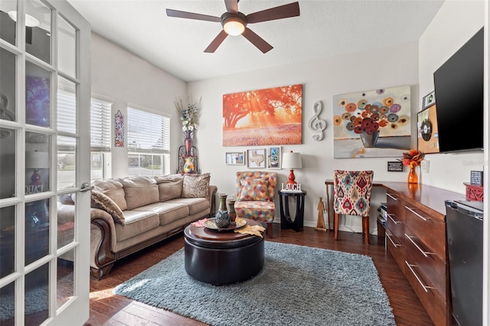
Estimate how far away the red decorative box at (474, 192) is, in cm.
140.9
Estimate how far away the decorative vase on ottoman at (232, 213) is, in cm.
224.1
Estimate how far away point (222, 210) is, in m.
2.145
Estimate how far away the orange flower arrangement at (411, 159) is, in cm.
274.8
